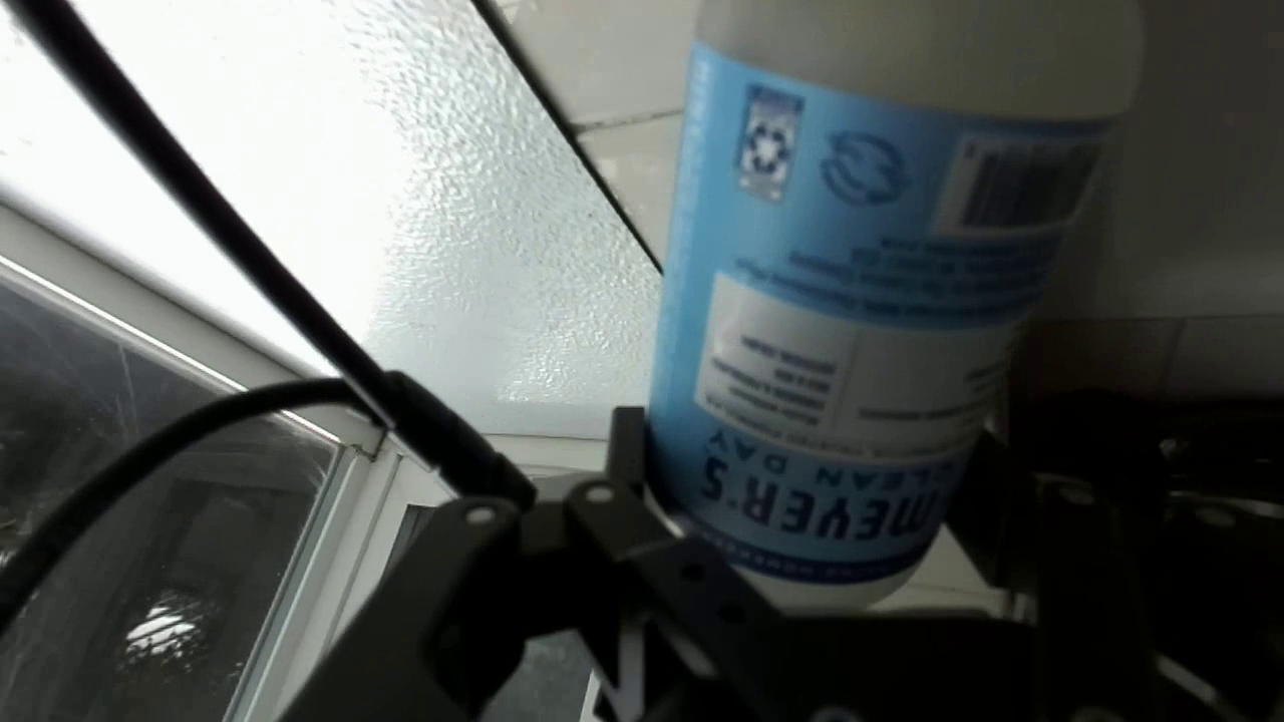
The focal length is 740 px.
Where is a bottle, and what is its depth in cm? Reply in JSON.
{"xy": [854, 252], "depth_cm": 10.2}
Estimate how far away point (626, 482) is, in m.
0.128
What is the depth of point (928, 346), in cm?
10.9
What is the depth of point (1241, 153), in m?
0.286
